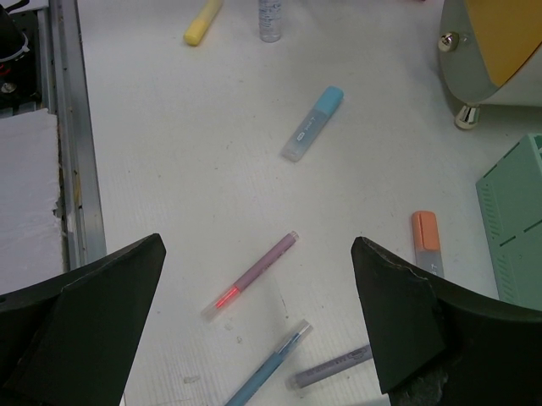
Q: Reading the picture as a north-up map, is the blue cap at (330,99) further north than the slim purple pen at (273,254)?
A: yes
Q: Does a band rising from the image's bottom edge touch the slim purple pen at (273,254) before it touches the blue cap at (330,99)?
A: yes
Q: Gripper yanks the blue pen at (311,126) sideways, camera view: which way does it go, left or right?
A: left
